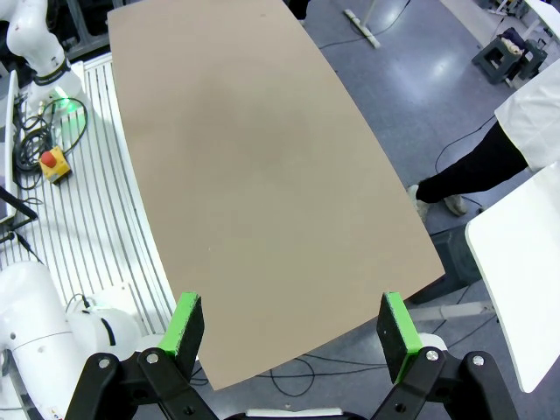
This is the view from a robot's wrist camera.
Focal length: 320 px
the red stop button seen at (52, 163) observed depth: 70.3 cm
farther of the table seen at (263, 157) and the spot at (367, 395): The spot at (367, 395)
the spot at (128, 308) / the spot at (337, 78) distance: 83.5 cm
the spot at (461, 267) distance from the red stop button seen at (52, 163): 157.0 cm
